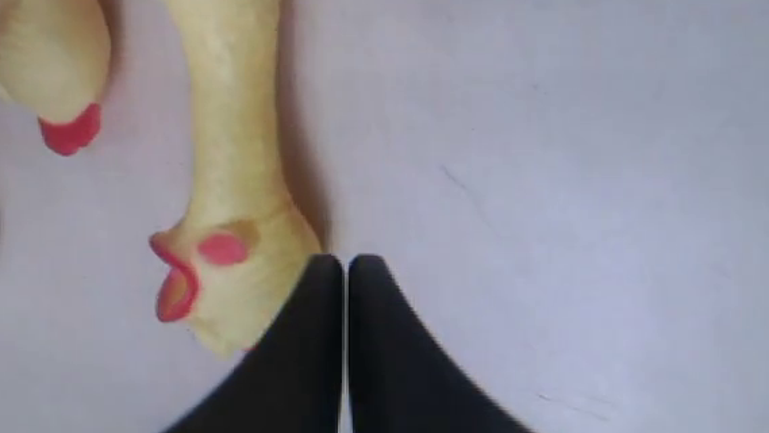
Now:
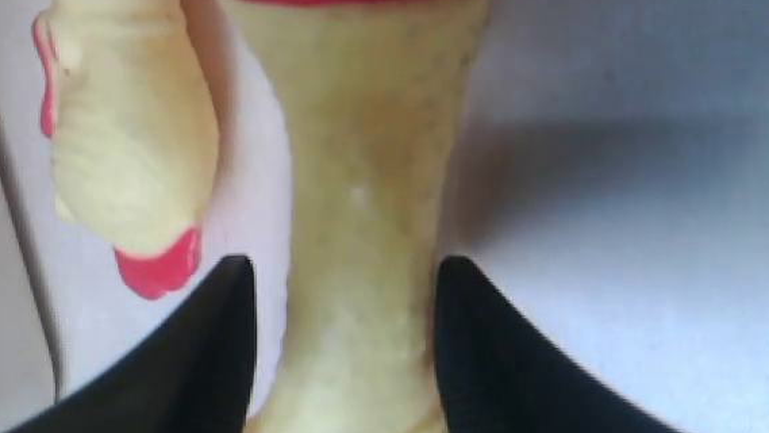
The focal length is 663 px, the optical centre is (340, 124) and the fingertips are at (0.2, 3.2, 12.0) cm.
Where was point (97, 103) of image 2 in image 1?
[27, 17]
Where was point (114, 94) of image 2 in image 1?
[38, 12]
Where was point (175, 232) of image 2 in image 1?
[82, 105]
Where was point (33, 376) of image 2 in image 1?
out of view
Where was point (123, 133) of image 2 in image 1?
[46, 38]
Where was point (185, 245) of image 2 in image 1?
[90, 115]
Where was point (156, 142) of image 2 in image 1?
[69, 46]
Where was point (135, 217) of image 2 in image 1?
[56, 94]
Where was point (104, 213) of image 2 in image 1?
[34, 91]
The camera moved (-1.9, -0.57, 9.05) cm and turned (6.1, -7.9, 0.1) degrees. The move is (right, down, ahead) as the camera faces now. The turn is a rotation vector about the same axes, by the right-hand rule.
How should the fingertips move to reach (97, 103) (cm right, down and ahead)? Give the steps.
Match in image 1: (27, 17)
Lens distortion: small, but the point shifts too little to triangulate reliably
Estimated depth ~ 14.3 cm
Right of the camera = (x - centre x) * depth / focal length = (97 - 340) * 14.3 / 663 = -5.2 cm
Down from the camera = (y - centre y) * depth / focal length = (103 - 124) * 14.3 / 663 = -0.5 cm
Offset = (right, down, depth) - fingertips = (-5.2, -0.5, 14.3) - (0.2, 3.2, 12.0) = (-5.4, -3.7, 2.3) cm
Between the fingers? no
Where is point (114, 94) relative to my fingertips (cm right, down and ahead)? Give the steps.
Match in image 1: (38, 12)
Lens distortion: small, but the point shifts too little to triangulate reliably
Estimated depth ~ 14.2 cm
Right of the camera = (x - centre x) * depth / focal length = (114 - 340) * 14.2 / 663 = -4.8 cm
Down from the camera = (y - centre y) * depth / focal length = (94 - 124) * 14.2 / 663 = -0.6 cm
Offset = (right, down, depth) - fingertips = (-4.8, -0.6, 14.2) - (0.2, 3.2, 12.0) = (-5.0, -3.8, 2.2) cm
Between the fingers? no
